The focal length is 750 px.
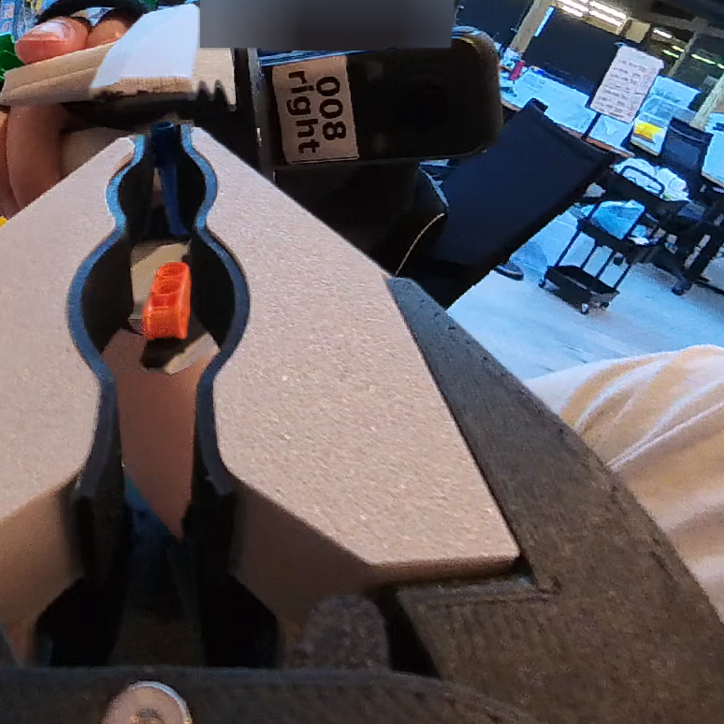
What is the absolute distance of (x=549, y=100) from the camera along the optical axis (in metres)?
4.759

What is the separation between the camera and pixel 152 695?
0.056 metres

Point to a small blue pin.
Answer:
(162, 159)

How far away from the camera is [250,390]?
0.269 ft

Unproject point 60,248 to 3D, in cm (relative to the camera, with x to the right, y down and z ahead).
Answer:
(-4.0, -1.5, 9.4)

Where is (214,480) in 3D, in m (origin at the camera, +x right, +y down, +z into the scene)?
(-0.015, 0.011, 0.074)

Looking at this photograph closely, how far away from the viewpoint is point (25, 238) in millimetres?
94

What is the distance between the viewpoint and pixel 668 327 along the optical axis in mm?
4814

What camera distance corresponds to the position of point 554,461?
3.26 inches

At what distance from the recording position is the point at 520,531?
7.6cm

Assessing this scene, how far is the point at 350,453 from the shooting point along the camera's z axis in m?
0.079
